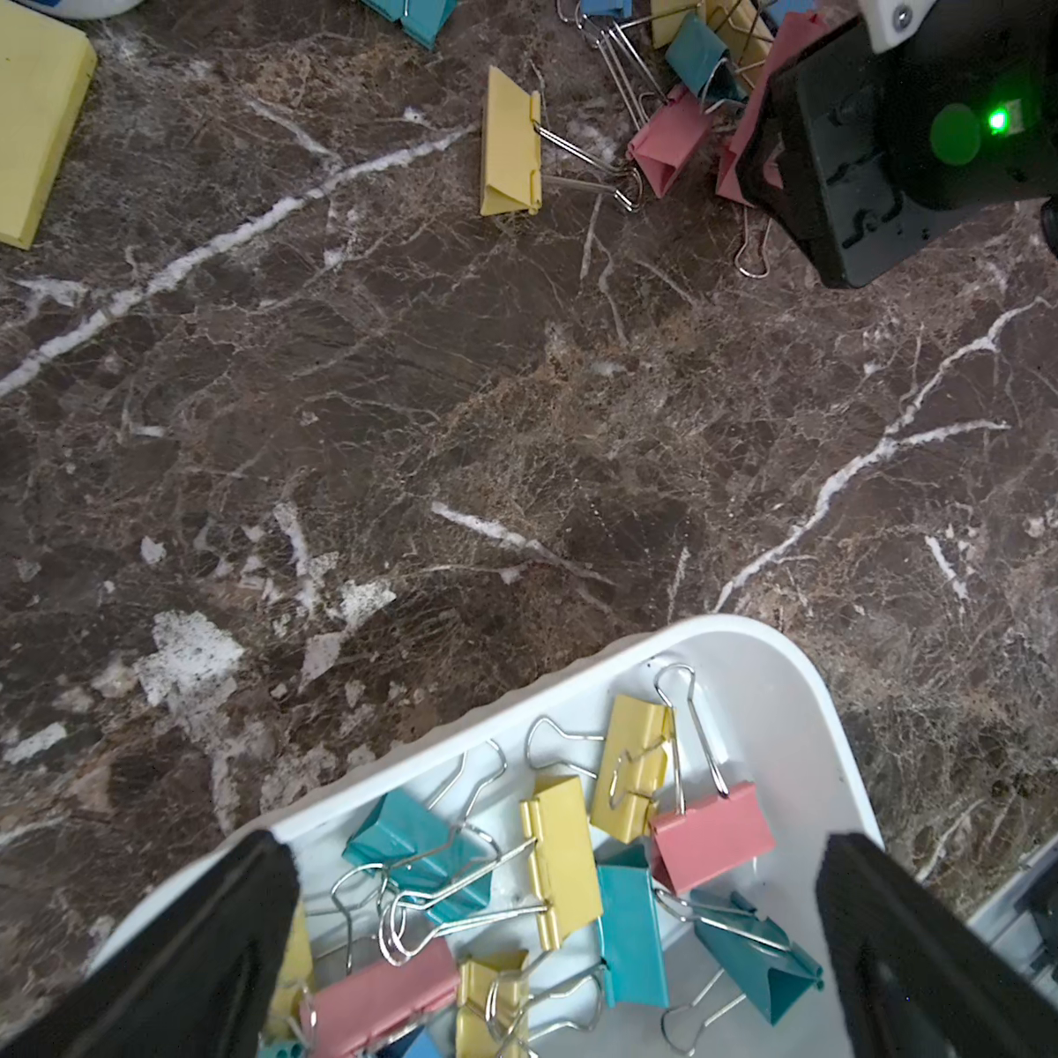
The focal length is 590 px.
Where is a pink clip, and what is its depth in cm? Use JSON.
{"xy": [666, 145], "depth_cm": 27.6}
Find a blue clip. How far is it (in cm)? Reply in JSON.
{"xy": [630, 942], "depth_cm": 23.6}
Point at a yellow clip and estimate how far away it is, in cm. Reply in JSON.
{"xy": [554, 813], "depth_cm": 22.6}
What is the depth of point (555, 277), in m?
0.27
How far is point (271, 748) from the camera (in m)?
0.22
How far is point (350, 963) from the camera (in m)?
0.21
